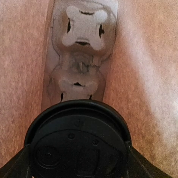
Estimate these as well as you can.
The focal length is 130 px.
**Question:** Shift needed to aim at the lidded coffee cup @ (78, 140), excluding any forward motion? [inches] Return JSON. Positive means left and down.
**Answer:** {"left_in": 0.0, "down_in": -0.8}

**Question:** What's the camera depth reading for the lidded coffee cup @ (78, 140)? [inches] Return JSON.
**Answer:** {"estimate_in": 3.2}

